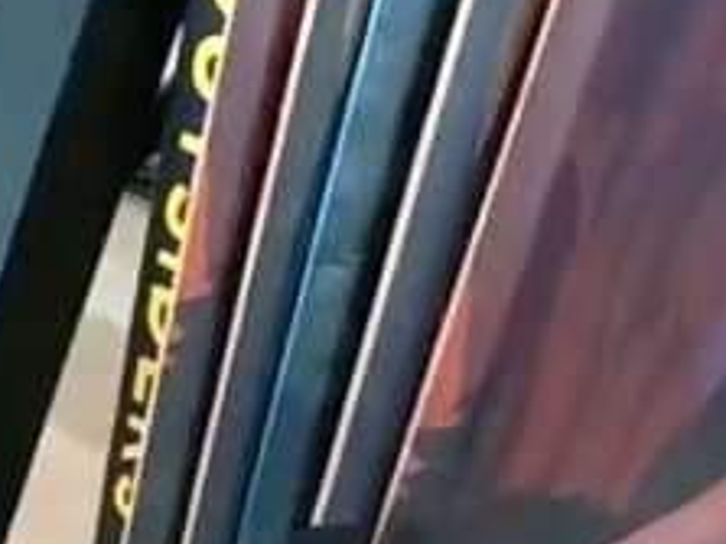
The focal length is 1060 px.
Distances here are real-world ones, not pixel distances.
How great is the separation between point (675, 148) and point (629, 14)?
2.3 centimetres

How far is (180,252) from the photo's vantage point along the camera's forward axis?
4.59 inches

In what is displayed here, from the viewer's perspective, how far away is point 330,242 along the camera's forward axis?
0.357ft

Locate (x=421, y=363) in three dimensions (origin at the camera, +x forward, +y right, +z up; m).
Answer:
(0.113, 0.006, -0.010)

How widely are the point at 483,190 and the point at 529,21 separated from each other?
0.055 ft

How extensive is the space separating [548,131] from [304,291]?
30 mm

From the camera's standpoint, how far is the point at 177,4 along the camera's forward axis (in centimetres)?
13.3

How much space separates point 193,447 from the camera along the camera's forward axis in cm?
12.3

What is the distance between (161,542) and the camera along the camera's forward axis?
0.128 m

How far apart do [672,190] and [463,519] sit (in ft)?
0.161

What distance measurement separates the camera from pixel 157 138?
0.452 ft

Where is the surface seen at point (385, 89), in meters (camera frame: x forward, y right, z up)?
(0.105, 0.003, 0.017)

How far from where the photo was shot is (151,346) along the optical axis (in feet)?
0.407

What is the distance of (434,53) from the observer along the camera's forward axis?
10.6 centimetres

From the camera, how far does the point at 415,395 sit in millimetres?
114

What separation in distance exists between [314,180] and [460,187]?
0.015 meters

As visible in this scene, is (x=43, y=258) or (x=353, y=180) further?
(x=43, y=258)

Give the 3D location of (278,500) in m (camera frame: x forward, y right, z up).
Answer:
(0.120, -0.009, -0.026)

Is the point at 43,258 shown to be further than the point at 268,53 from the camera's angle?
Yes
